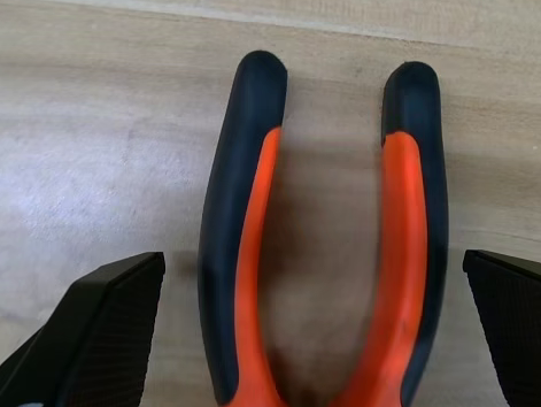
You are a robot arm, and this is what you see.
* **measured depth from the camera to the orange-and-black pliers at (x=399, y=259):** 11 cm
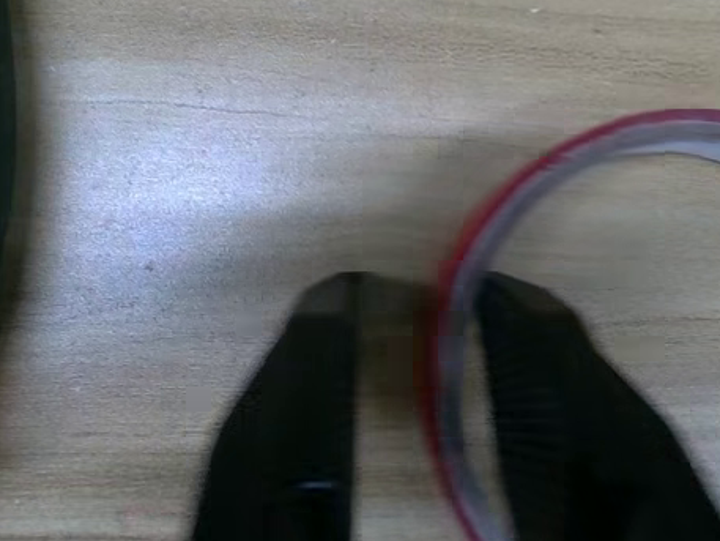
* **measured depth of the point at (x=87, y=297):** 10 cm
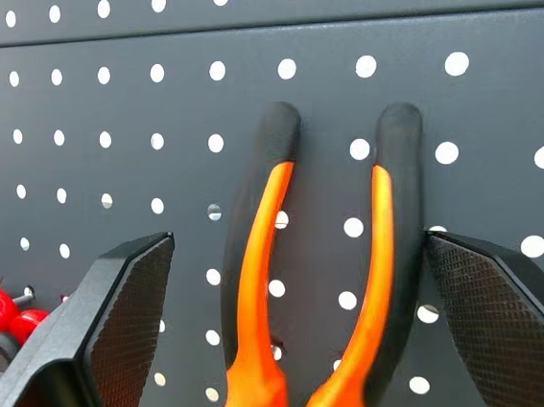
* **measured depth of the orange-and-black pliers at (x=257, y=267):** 10 cm
